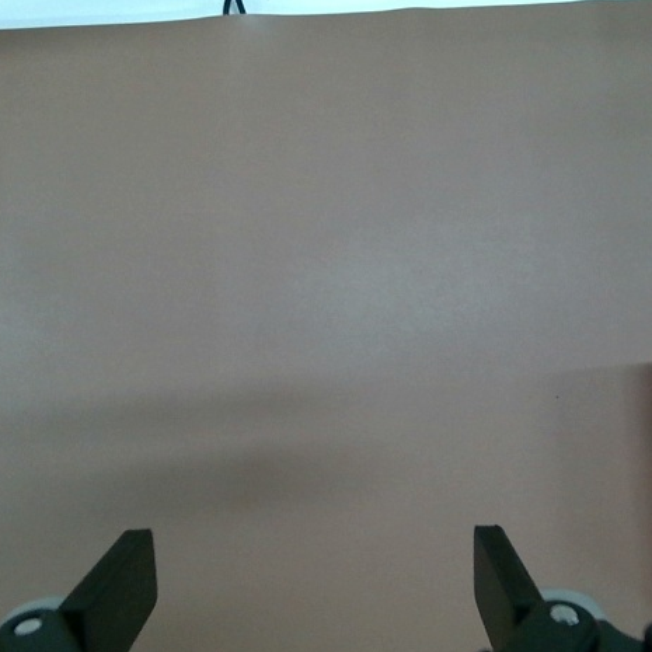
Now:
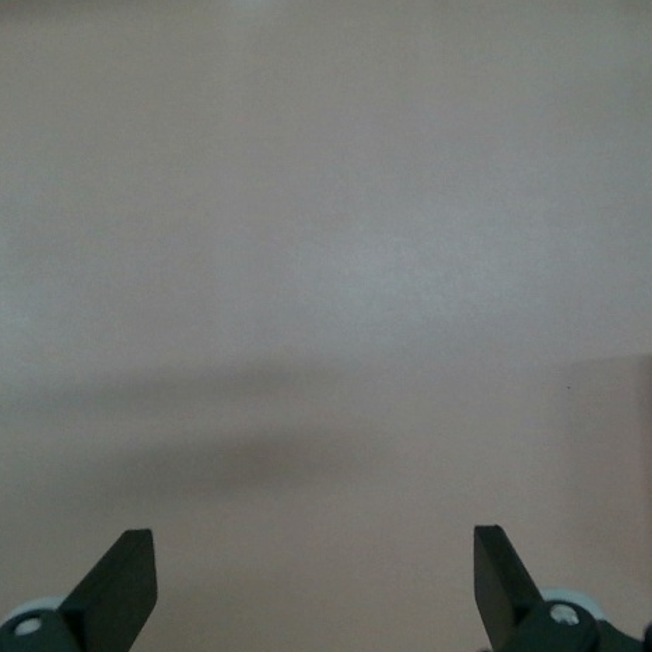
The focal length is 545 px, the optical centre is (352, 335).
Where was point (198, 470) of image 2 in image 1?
[198, 478]
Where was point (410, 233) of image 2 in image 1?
[403, 249]
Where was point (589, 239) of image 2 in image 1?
[575, 254]
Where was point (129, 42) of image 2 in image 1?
[137, 69]
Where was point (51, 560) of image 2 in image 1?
[53, 566]
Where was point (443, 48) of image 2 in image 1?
[434, 75]
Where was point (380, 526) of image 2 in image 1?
[375, 533]
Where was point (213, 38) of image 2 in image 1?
[216, 66]
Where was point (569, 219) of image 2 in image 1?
[556, 235]
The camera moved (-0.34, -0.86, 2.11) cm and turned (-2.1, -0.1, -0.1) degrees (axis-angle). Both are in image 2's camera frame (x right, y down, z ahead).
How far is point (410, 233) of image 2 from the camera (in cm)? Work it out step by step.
Match in image 1: (403, 249)
Lens distortion: small
Without the rotation = (403, 249) rotated by (2.1, 0.1, 0.1) degrees = (404, 228)
Disparity in x = 404 - 410 = -6 px, too small to triangulate
Depth: about 54.5 cm
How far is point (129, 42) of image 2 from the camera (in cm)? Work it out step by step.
Match in image 1: (137, 69)
Lens distortion: small
Without the rotation = (137, 69) rotated by (2.1, 0.1, 0.1) degrees = (135, 44)
Disparity in x = 135 - 129 = 6 px, too small to triangulate
Depth: about 52.9 cm
